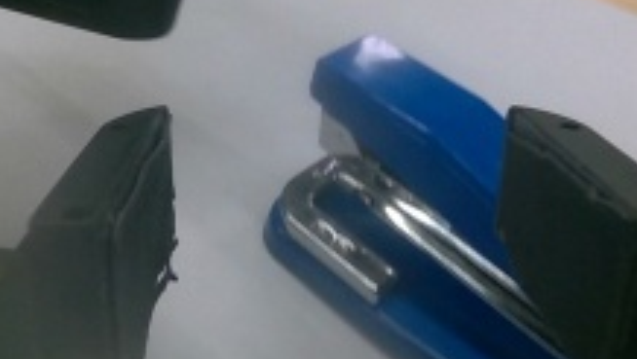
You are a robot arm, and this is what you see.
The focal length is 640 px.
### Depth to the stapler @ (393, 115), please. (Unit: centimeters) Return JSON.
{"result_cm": 16}

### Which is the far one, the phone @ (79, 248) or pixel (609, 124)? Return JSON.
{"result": null}

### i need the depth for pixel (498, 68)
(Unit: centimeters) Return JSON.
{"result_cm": 27}

